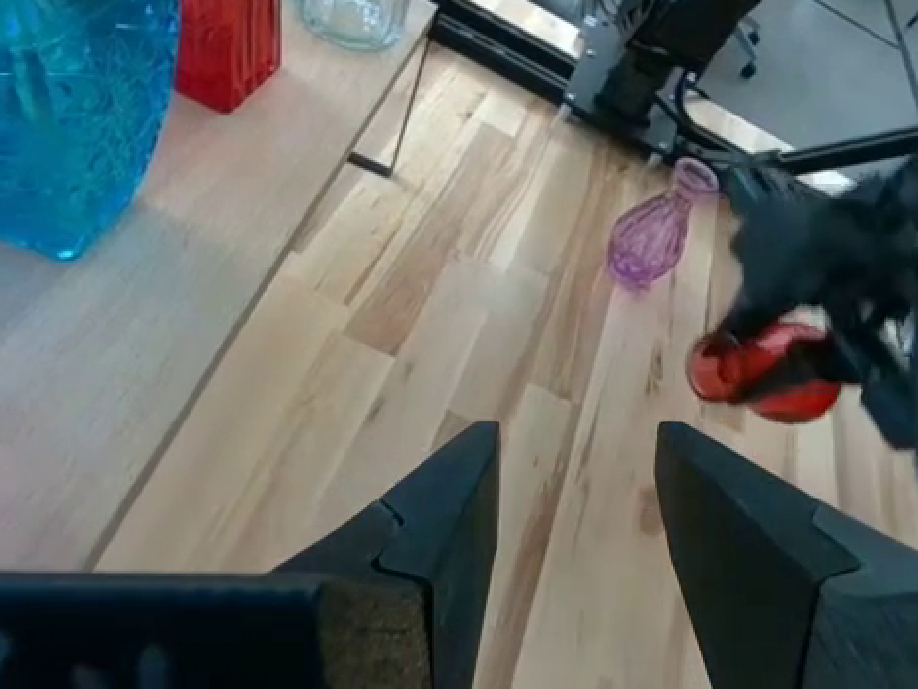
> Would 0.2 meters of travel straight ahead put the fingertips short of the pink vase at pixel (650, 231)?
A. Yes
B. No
A. Yes
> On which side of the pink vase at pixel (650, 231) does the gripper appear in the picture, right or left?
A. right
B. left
B. left
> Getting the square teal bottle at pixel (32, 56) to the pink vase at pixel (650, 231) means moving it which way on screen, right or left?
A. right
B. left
A. right
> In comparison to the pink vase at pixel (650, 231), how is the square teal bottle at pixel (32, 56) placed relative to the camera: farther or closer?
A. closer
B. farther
A. closer
